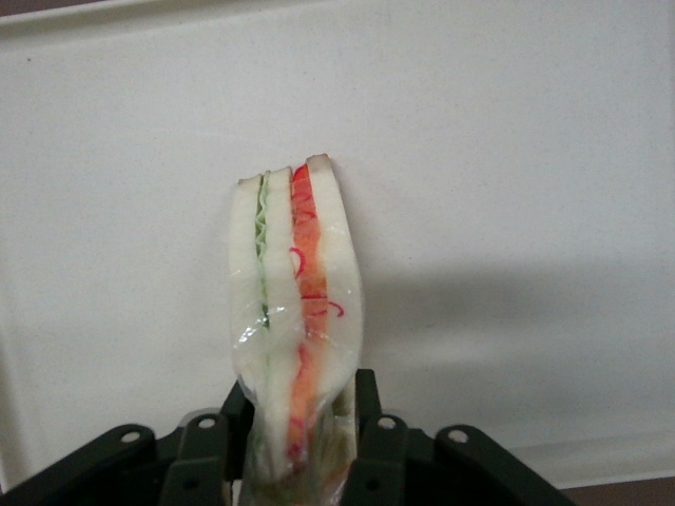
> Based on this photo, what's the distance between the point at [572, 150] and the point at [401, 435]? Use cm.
16.7
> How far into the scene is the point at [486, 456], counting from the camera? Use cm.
10.0
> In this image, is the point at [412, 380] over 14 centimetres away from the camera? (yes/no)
Yes
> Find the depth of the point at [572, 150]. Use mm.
201
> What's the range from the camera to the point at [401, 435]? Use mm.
111
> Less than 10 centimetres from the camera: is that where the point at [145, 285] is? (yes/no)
No
